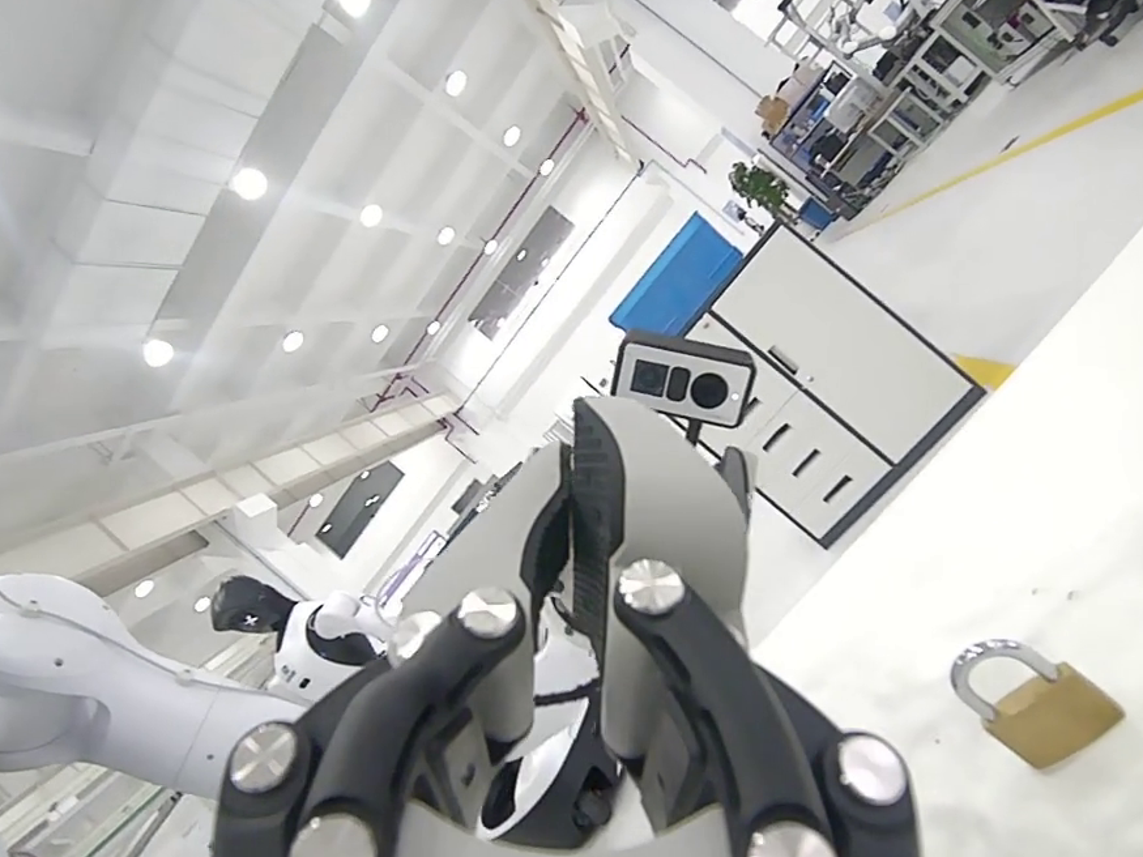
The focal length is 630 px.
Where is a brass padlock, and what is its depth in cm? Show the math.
Pixel: (1043, 702)
Edges: (998, 740), (1058, 663)
Span in the image = √((1058 - 998)² + (740 - 663)²) = 98 px
Physical span ≈ 4.2 cm
Depth = focal length × physical span / span in the image = 630 × 4.2 / 98 = 27.0 cm
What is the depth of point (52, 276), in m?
3.208
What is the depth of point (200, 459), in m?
4.925
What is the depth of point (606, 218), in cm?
594.2
